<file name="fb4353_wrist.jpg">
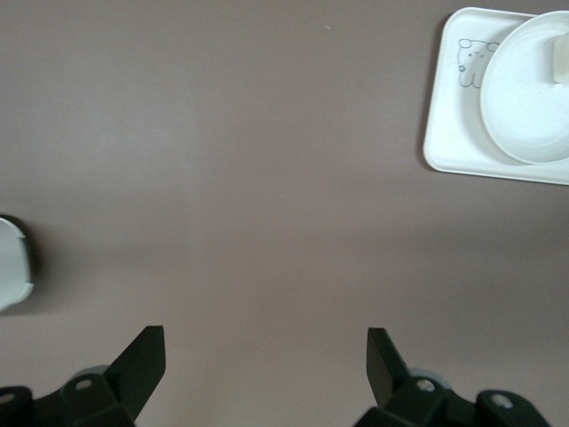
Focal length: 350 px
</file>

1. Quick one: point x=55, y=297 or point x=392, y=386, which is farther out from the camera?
point x=55, y=297
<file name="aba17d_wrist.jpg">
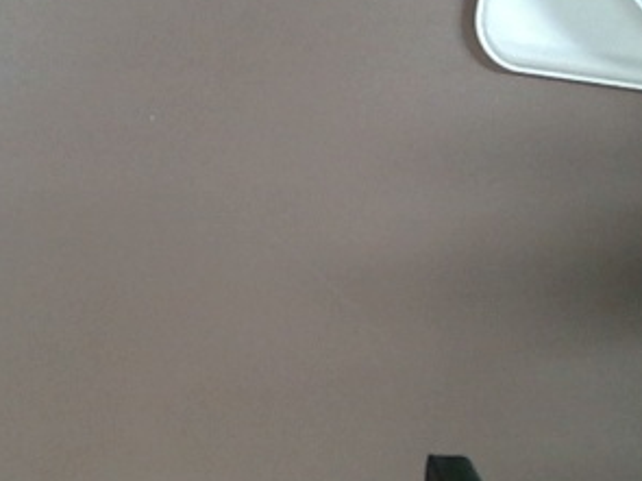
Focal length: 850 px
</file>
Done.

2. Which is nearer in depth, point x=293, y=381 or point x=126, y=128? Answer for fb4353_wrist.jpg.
point x=126, y=128
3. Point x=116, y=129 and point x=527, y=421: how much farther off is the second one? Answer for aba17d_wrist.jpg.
8.5 cm
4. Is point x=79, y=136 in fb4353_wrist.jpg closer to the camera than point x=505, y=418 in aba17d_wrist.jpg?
yes
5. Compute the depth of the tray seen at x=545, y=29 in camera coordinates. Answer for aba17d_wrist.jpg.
55.6 cm
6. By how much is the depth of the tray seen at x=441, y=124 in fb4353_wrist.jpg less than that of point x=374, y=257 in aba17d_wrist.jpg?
8.1 cm
